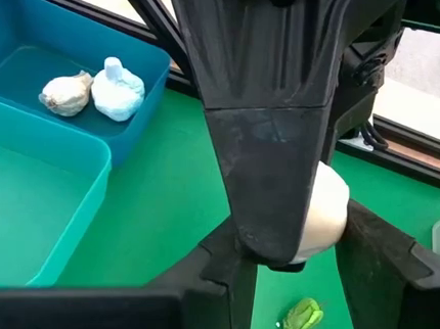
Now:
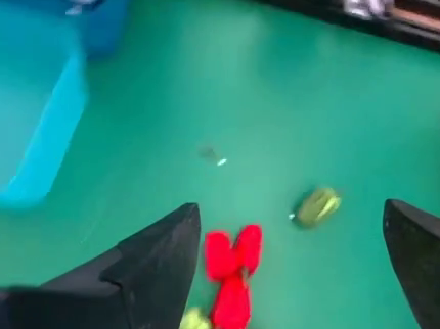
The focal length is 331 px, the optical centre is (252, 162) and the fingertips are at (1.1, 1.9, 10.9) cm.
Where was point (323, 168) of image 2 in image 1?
[309, 281]
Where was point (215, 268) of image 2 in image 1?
out of view
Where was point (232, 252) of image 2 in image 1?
out of view
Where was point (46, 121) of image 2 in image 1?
[74, 221]
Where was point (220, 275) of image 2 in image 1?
out of view
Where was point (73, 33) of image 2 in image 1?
[107, 146]
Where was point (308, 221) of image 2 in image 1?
out of view
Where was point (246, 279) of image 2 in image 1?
out of view
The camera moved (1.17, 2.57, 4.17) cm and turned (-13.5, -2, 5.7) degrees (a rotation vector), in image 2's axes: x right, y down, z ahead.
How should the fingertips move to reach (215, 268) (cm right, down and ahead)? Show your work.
Same point in image 1: out of view, so can't triangulate
Depth ≈ 25.5 cm
Right of the camera = (x − centre x) × depth / focal length = (215 − 252) × 25.5 / 331 = -2.9 cm
Down from the camera = (y − centre y) × depth / focal length = (268 − 162) × 25.5 / 331 = 8.2 cm
From the fingertips = (right, down, depth) − fingertips = (-2.9, 8.2, 25.5) − (1.1, 1.9, 10.9) = (-4.0, 6.3, 14.6) cm
Between the fingers? no
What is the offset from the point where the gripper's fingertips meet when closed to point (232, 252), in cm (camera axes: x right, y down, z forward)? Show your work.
Same point in image 1: out of view, so can't triangulate
Depth ≈ 26.0 cm
Right of the camera = (x − centre x) × depth / focal length = (232 − 252) × 26.0 / 331 = -1.6 cm
Down from the camera = (y − centre y) × depth / focal length = (252 − 162) × 26.0 / 331 = 7.1 cm
From the fingertips = (right, down, depth) − fingertips = (-1.6, 7.1, 26.0) − (1.1, 1.9, 10.9) = (-2.7, 5.2, 15.1) cm
Between the fingers? no
